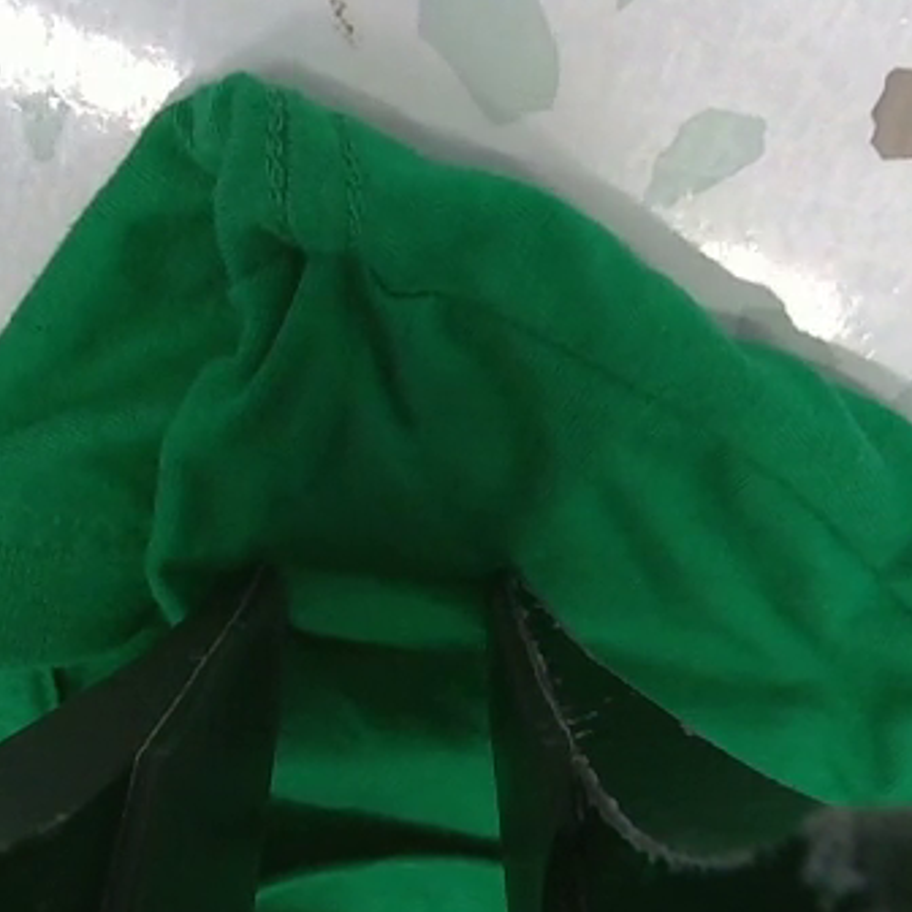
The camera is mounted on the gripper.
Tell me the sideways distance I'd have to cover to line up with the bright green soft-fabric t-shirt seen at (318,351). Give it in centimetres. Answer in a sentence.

With respect to the gripper tips, the lateral displacement of the bright green soft-fabric t-shirt seen at (318,351) is 0.7cm left.

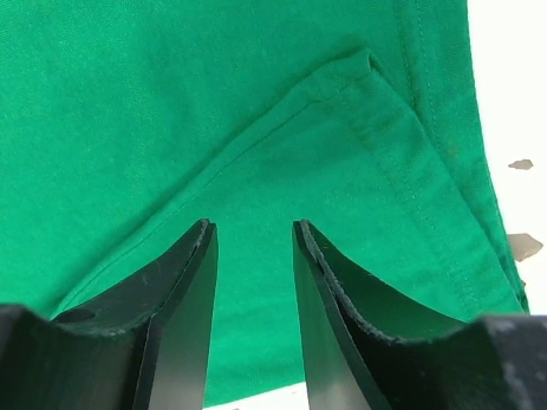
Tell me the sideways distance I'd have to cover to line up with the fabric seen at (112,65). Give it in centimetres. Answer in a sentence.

With respect to the gripper tips, the lateral displacement of the fabric seen at (112,65) is 4.8cm left.

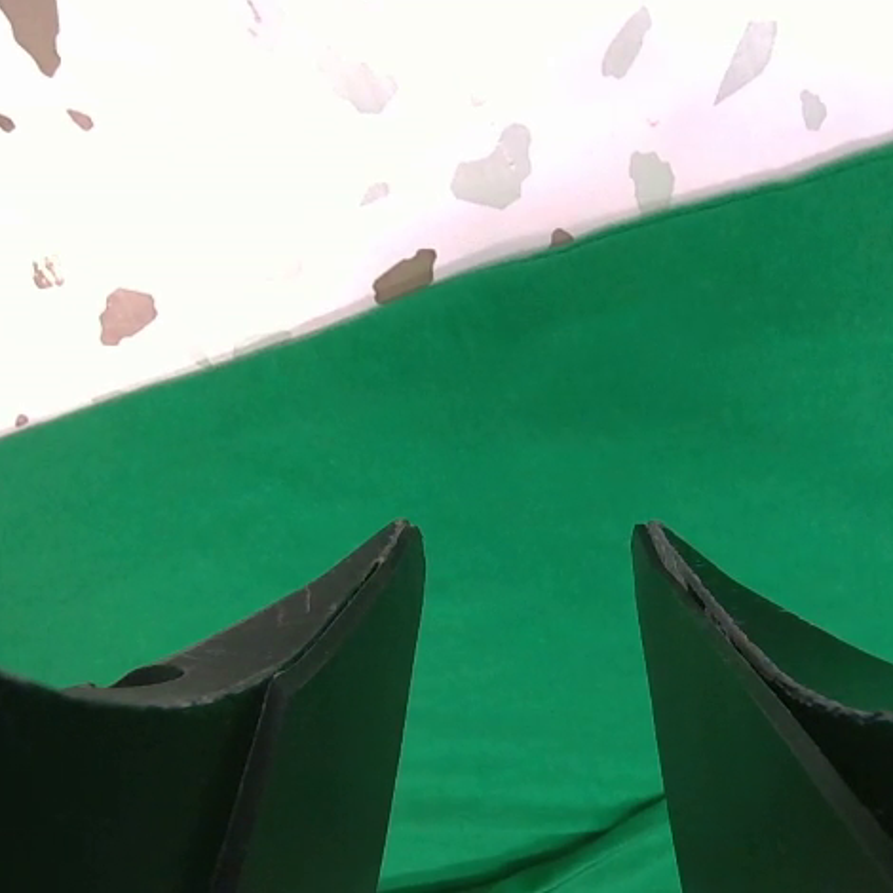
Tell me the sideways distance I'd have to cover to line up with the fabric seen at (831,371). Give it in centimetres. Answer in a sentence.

With respect to the gripper tips, the lateral displacement of the fabric seen at (831,371) is 7.7cm right.

